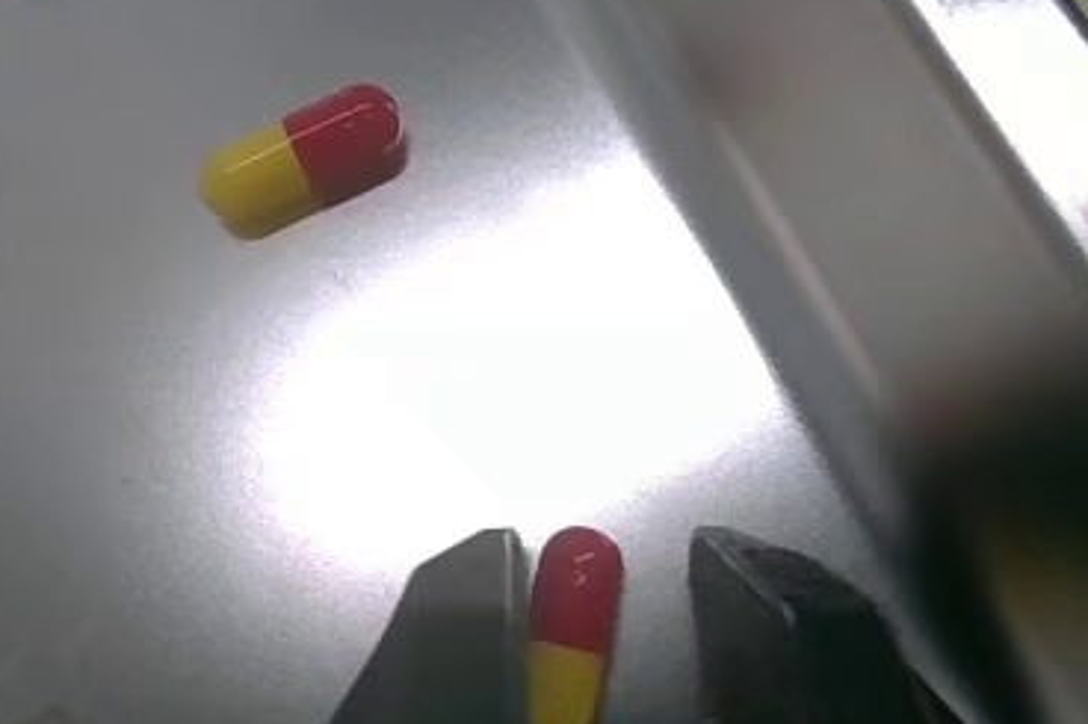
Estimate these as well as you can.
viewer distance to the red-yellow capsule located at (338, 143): 4.4 in
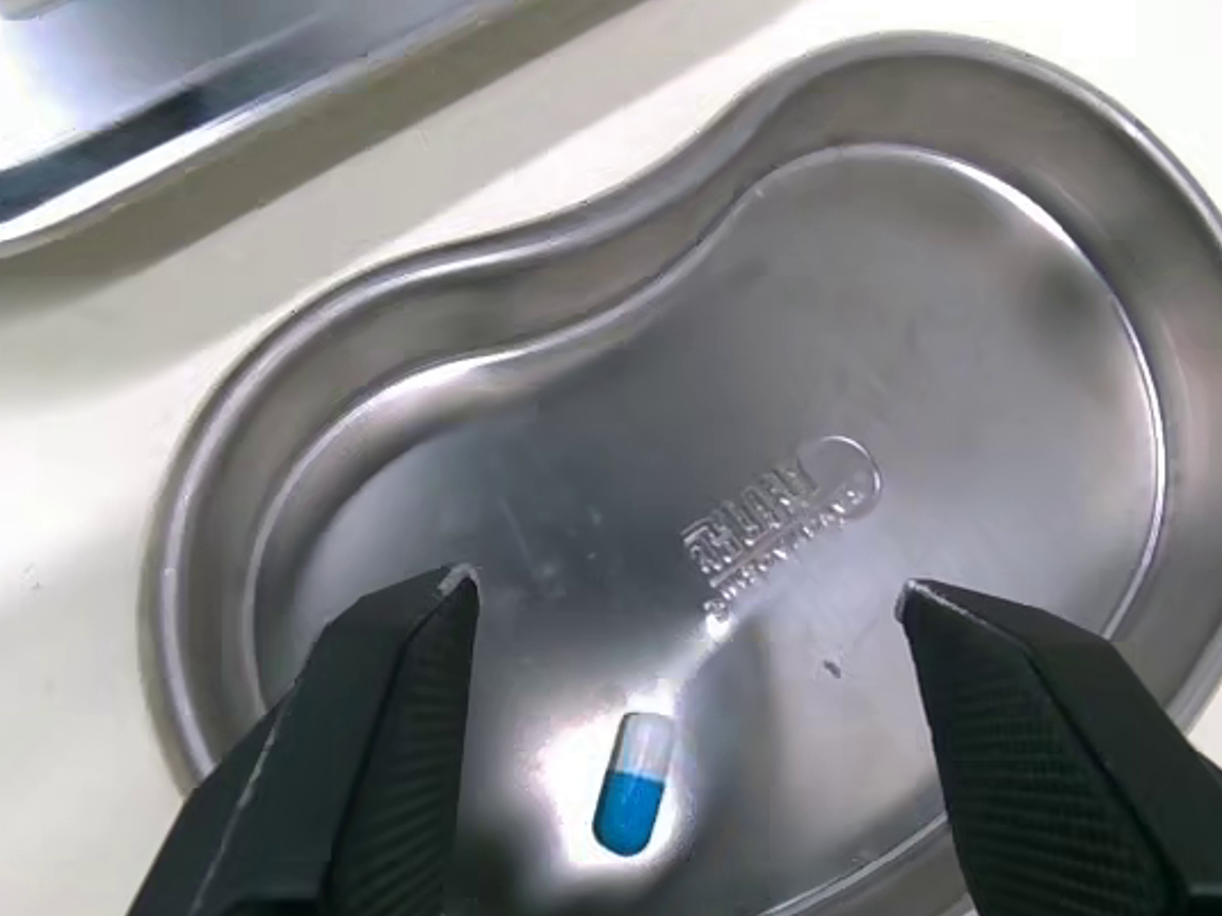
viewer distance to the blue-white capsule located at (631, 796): 5.0 in
